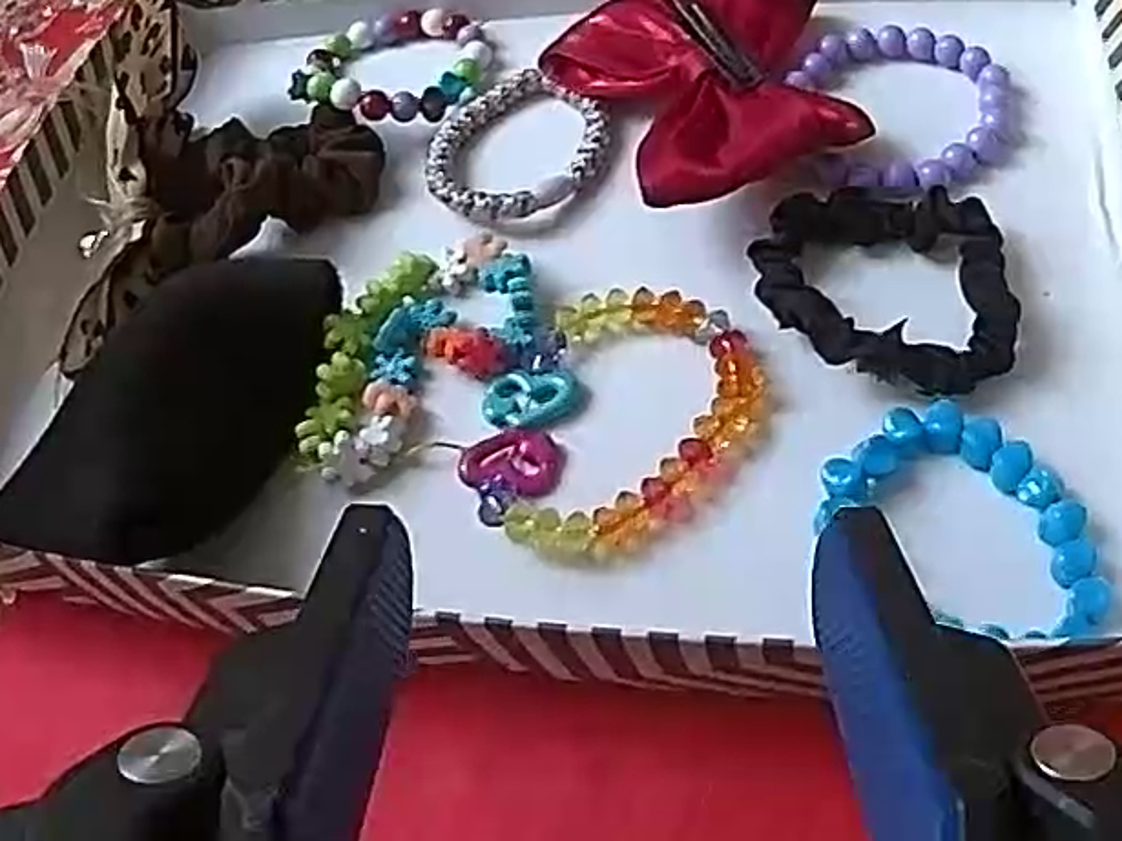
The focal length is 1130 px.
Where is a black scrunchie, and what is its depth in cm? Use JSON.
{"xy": [852, 216], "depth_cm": 28.0}
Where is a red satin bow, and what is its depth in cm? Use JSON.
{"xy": [710, 51], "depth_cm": 30.6}
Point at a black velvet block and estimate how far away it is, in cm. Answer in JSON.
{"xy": [174, 429], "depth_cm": 23.7}
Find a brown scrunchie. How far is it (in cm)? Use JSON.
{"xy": [214, 183], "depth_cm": 33.4}
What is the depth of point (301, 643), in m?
0.094
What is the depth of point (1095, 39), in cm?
30.0
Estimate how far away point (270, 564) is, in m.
0.257
